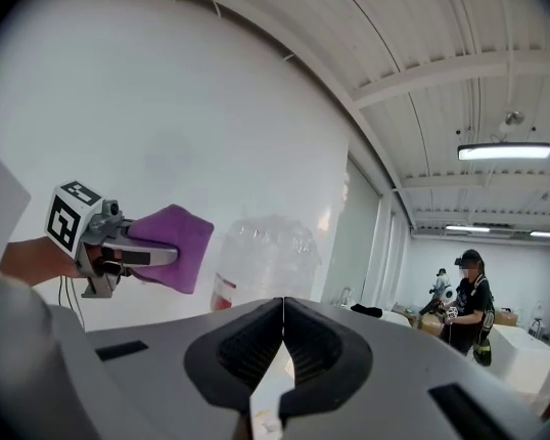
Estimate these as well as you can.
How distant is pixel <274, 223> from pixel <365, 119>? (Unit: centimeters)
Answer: Roughly 186.4 centimeters.
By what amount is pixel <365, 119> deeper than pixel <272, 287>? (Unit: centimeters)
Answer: Roughly 108.0 centimeters.
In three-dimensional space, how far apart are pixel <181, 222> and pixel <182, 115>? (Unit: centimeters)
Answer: Roughly 70.2 centimeters.
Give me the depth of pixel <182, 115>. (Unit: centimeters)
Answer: Roughly 60.1 centimeters.
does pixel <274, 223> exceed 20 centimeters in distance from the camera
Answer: Yes.
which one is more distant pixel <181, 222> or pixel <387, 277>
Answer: Pixel <387, 277>.
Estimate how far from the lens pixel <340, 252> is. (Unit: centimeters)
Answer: Roughly 156.7 centimeters.
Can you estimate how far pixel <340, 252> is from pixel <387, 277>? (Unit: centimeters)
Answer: Roughly 214.5 centimeters.
